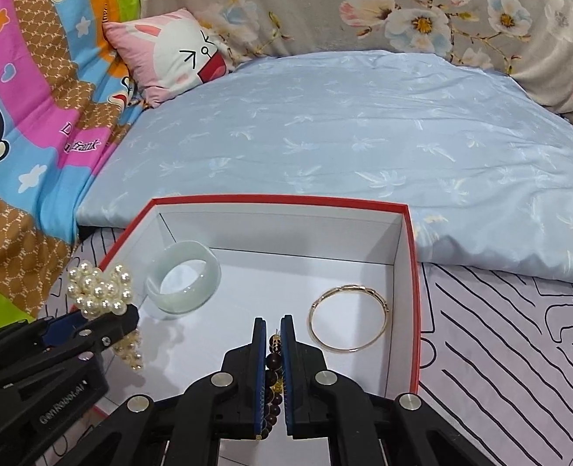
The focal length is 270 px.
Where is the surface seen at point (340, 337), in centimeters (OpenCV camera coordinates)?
(3.9, 7.4, 18.2)

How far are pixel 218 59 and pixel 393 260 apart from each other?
2.990ft

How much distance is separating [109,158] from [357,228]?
1.565 ft

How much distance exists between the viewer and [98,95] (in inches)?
19.90

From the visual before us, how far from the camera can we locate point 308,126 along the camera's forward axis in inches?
14.40

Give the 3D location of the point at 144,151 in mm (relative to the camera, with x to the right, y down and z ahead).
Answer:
(-240, -145, 406)

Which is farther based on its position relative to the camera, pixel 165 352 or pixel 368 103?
pixel 368 103

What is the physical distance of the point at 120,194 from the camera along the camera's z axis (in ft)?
1.036

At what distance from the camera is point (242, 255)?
0.253m

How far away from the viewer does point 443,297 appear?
0.189 meters

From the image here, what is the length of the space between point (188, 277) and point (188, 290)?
0.118 feet

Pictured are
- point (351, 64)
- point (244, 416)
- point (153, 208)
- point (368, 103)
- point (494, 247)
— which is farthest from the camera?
point (351, 64)

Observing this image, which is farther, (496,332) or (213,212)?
(213,212)

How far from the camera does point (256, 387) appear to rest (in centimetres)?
6.8

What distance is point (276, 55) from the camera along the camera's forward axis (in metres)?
0.819

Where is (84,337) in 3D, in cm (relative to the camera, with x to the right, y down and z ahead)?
(-9.6, 4.7, 9.5)

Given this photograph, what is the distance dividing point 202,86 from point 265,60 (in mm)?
241

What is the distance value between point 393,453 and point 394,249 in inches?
6.90

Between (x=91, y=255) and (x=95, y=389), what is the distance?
0.951 ft

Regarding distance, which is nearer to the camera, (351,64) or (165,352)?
(165,352)

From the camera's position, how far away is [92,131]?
43.4cm

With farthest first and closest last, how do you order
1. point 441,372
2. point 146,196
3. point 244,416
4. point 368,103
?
point 368,103 > point 146,196 > point 441,372 > point 244,416

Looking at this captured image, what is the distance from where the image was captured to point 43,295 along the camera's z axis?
0.961 ft
